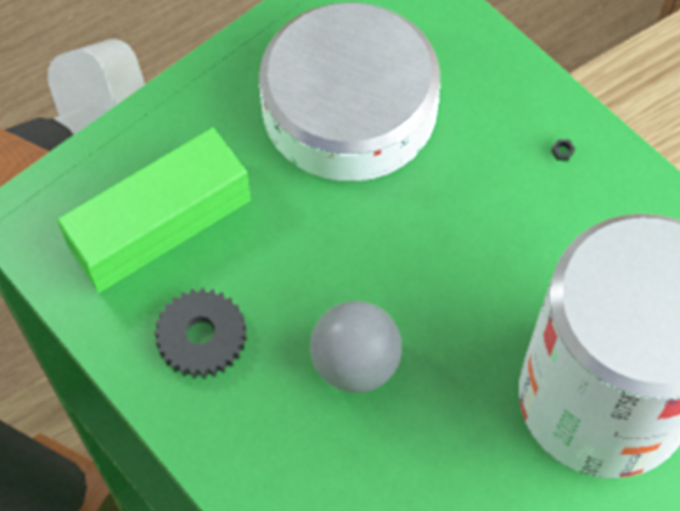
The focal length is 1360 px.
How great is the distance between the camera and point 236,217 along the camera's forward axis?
2.111 ft

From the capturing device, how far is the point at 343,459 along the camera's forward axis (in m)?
0.59

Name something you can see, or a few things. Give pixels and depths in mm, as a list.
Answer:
- ball [355,347]: 574 mm
- gear [210,350]: 606 mm
- can [350,91]: 632 mm
- block [154,209]: 612 mm

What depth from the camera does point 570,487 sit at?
1.930 ft

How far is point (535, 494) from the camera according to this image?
0.59 meters

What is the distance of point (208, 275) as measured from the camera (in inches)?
24.83

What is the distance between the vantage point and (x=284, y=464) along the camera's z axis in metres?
0.59

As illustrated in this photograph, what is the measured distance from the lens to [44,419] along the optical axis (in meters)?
1.33

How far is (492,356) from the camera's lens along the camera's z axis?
0.61 m
